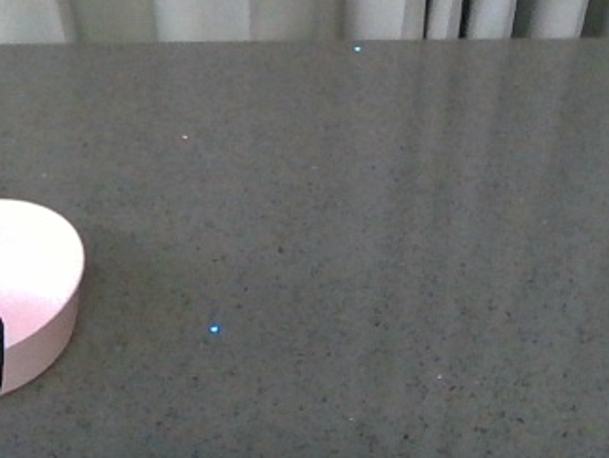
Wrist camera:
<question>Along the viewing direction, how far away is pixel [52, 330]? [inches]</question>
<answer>14.6 in</answer>
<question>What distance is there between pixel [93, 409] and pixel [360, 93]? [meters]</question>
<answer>0.368 m</answer>
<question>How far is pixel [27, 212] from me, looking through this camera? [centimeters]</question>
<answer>42.9 cm</answer>
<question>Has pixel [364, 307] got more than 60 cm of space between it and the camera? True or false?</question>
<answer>False</answer>
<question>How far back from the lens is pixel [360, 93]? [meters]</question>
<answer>0.640 m</answer>
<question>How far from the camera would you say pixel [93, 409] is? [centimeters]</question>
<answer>37.2 cm</answer>
